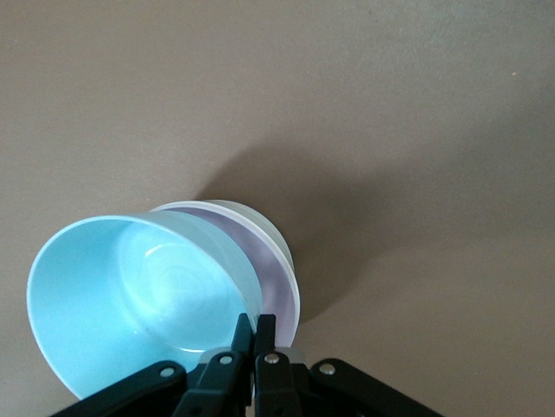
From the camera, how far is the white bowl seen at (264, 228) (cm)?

20.1

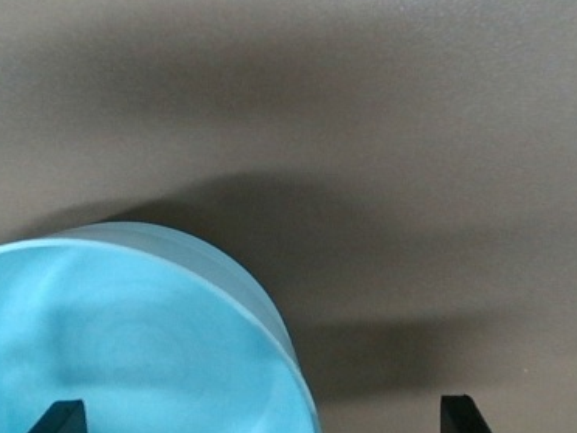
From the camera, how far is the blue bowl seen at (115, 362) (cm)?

19.7

